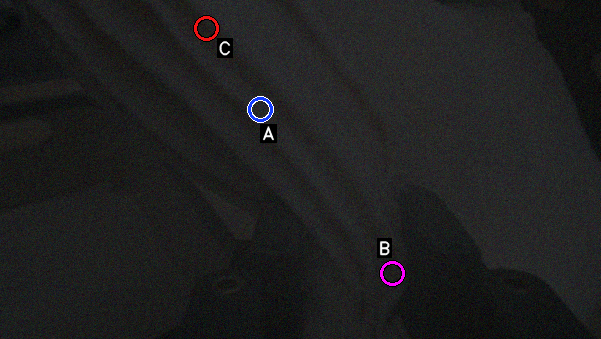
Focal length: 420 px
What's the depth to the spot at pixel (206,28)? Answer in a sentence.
It's 8.3 cm away.

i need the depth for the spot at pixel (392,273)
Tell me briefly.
Somewhere near 8.7 cm.

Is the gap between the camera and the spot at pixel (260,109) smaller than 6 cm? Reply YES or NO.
NO

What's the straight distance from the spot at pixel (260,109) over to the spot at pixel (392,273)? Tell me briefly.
About 4.3 cm, straight-line.

